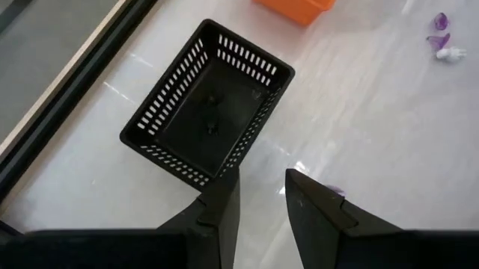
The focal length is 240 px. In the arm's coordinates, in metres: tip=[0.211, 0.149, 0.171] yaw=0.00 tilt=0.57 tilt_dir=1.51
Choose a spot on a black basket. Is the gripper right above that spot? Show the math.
Black basket: at (193, 127)
Where the gripper would land: (245, 186)
Gap right in the image ≈ -0.062 m
Gap up in the image ≈ 0.068 m
Image right, in the arm's axes = (cos(yaw), sin(yaw)) = (cos(0.00), sin(0.00)) = (1.000, 0.000)
Image up, in the arm's axes = (-sin(yaw), cos(yaw)) = (0.000, 1.000)
Move = gap right × image right + gap up × image up = -0.062 × (1.000, 0.000) + 0.068 × (0.000, 1.000) = (-0.062, 0.068) m
New position = tip + move = (0.211, 0.149) + (-0.062, 0.068) = (0.149, 0.217) m
Length of the move = √((-0.062)² + 0.068²) = 0.092 m
Lined up (within 0.02 m)? 0.092 ≥ 0.02, so no
